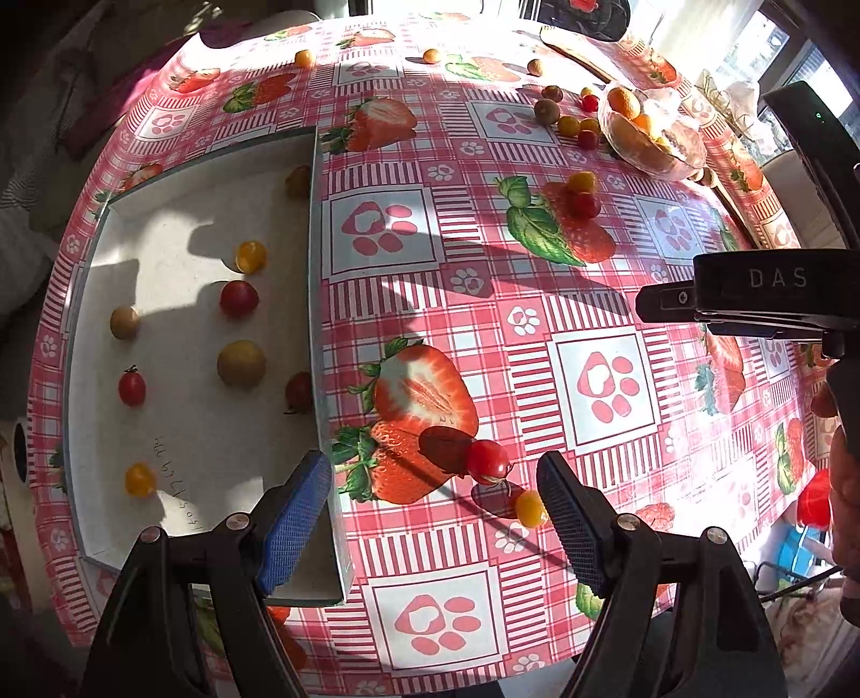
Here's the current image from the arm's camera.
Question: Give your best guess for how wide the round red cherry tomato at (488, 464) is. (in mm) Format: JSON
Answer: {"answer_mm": 21}

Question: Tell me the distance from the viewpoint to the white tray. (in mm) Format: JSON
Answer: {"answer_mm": 161}

